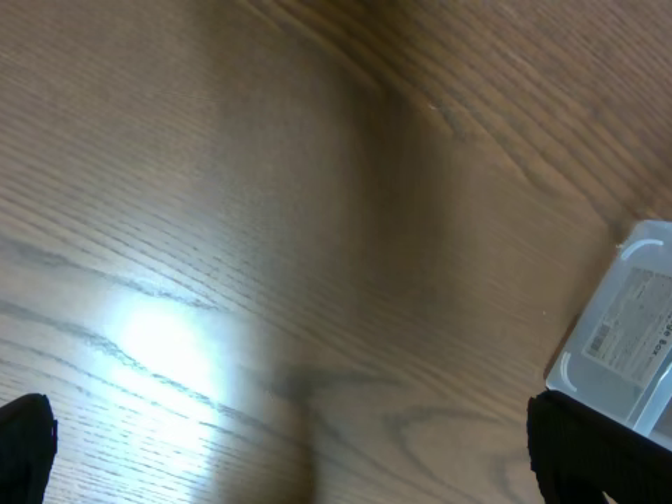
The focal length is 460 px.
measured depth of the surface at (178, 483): 33.6 centimetres
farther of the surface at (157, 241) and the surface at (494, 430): The surface at (494, 430)
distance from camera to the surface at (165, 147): 28.5 centimetres
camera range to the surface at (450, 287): 35.9 centimetres
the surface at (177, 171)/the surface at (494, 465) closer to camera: The surface at (177, 171)
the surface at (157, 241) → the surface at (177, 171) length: 4.8 centimetres
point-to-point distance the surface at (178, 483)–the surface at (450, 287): 25.6 centimetres
